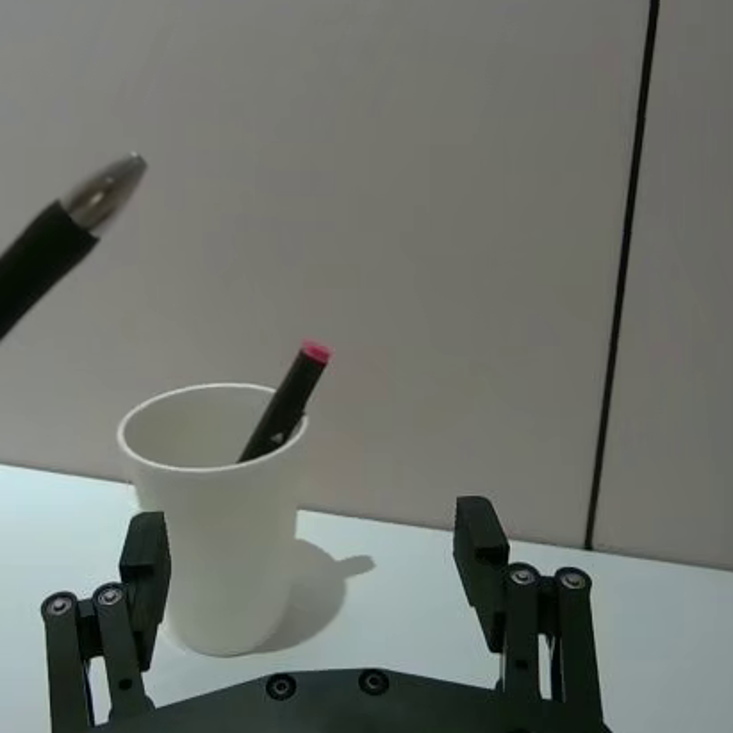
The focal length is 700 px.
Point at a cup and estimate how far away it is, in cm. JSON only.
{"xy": [213, 498], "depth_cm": 29.4}
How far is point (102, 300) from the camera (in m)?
0.45
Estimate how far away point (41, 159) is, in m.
0.43
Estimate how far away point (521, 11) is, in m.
0.33
